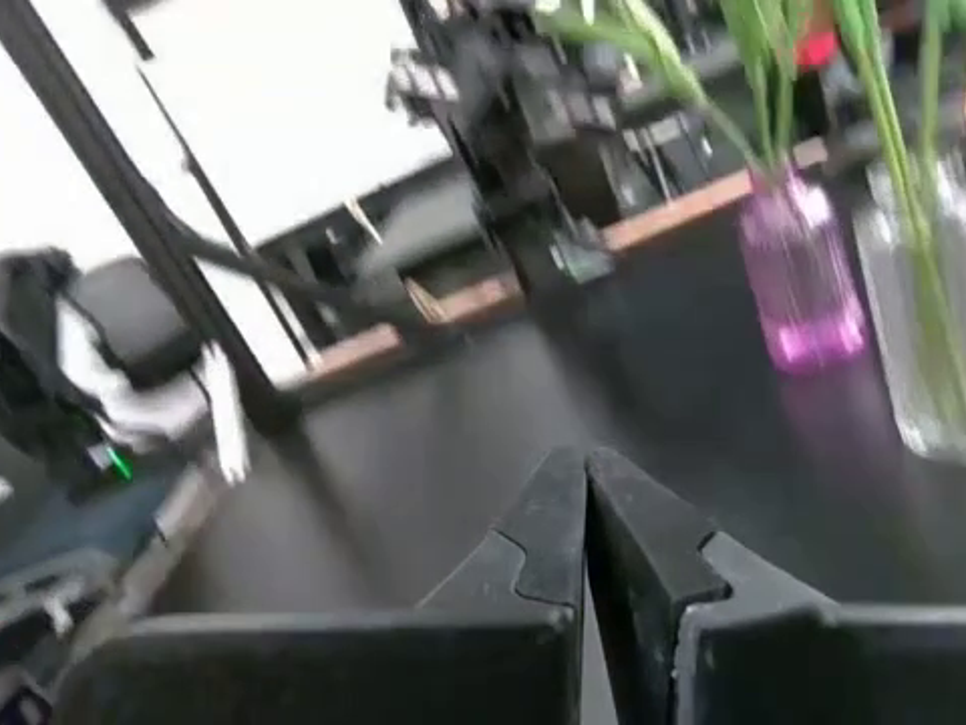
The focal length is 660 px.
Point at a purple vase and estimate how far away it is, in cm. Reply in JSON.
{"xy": [797, 272], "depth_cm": 40.2}
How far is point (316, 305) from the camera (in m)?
0.745
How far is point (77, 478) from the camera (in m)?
0.771
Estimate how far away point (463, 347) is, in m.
0.740
